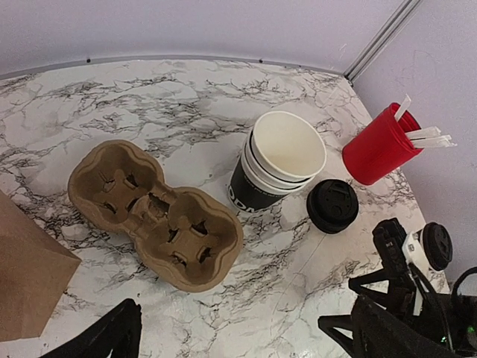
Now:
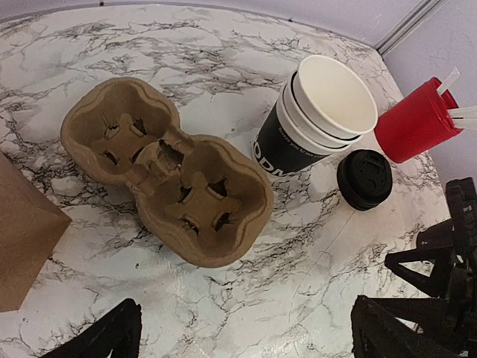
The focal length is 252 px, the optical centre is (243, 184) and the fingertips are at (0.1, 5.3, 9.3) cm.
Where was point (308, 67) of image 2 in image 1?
[262, 123]
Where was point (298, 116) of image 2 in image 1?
[256, 167]
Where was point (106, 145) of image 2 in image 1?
[105, 197]
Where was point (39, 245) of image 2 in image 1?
[56, 281]
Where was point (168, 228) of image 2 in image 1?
[161, 263]
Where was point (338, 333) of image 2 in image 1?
[318, 342]
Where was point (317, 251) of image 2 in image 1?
[292, 273]
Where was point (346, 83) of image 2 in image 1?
[297, 131]
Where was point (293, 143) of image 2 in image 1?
[256, 188]
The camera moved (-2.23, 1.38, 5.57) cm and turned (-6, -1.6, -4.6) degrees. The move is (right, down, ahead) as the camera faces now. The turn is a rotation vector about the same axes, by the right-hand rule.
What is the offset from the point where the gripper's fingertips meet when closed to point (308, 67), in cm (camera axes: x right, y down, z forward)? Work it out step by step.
Same point in image 1: (262, 123)
Lens distortion: too large to triangulate
Depth ≈ 20.2 cm
Right of the camera ≈ 5.8 cm
Down from the camera ≈ -10.3 cm
Offset = (right, down, depth) - fingertips = (5.8, -10.3, 20.2) - (0.1, 5.3, 9.3) = (5.7, -15.6, 10.9) cm
Between the fingers? no
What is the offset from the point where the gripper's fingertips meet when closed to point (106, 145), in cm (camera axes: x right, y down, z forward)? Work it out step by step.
Same point in image 1: (105, 197)
Lens distortion: too large to triangulate
Depth ≈ 24.2 cm
Right of the camera ≈ -14.6 cm
Down from the camera ≈ -4.2 cm
Offset = (right, down, depth) - fingertips = (-14.6, -4.2, 24.2) - (0.1, 5.3, 9.3) = (-14.7, -9.5, 14.9) cm
Between the fingers? no
